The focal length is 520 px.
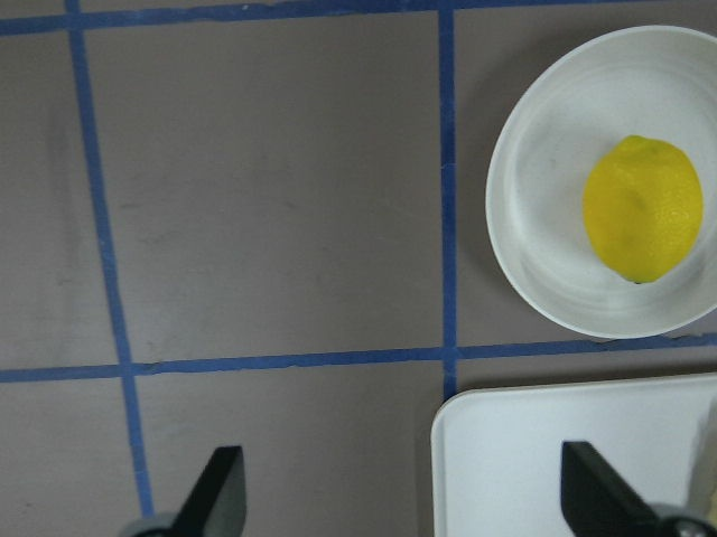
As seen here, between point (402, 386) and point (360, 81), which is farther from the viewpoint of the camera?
point (402, 386)

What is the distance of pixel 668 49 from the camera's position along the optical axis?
1.058 feet

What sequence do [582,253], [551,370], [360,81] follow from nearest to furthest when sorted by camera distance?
[360,81] < [582,253] < [551,370]

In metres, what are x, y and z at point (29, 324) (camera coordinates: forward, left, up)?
(0.374, 0.239, -0.041)

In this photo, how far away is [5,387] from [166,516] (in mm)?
156

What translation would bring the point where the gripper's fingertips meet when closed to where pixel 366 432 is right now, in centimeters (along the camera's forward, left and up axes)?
(23.6, 0.7, -6.7)

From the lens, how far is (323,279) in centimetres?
36.9

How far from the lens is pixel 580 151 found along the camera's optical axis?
347mm

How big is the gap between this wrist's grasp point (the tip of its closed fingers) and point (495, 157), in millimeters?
219

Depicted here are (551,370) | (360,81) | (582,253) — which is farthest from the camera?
(551,370)

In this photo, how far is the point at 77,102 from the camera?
13.40 inches

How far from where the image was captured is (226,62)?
336 mm

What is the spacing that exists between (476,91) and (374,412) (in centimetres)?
24.0

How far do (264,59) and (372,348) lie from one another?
0.211 m

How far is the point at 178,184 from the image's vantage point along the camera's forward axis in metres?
0.353

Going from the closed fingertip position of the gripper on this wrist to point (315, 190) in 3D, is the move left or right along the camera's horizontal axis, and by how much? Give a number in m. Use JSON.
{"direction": "left", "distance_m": 0.043}

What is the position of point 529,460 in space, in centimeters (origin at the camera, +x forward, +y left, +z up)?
(40.1, -13.0, -14.8)

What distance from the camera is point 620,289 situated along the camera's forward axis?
14.45 inches

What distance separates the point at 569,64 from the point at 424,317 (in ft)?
0.620

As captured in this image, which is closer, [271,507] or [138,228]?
[138,228]

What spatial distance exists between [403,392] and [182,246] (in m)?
0.192

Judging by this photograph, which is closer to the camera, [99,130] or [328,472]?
[99,130]

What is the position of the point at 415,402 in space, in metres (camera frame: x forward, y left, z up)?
(0.391, -0.041, -0.100)

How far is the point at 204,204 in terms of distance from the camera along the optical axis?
0.356 metres

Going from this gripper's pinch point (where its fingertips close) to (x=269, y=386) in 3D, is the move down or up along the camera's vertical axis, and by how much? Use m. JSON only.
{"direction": "down", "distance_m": 0.030}

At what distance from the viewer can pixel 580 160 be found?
348 mm
